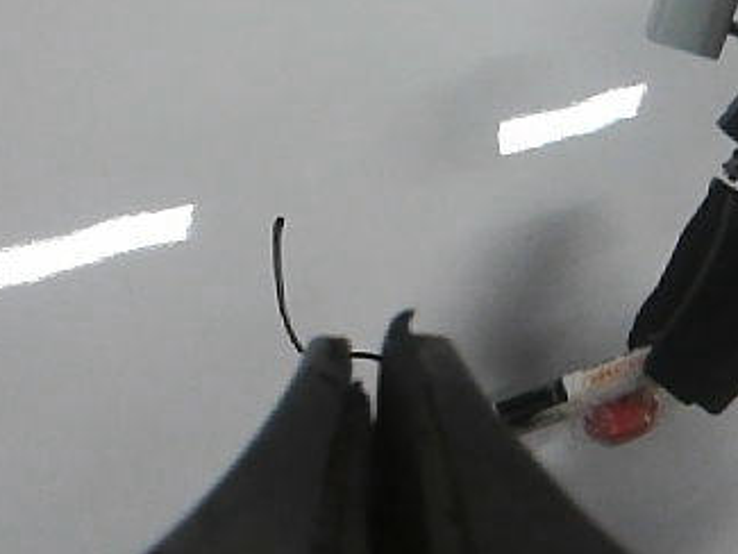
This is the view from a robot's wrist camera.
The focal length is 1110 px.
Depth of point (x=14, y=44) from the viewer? 388mm.
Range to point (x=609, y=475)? 481mm.
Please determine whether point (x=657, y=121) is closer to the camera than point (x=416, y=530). Nope.
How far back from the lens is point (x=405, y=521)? 100mm.
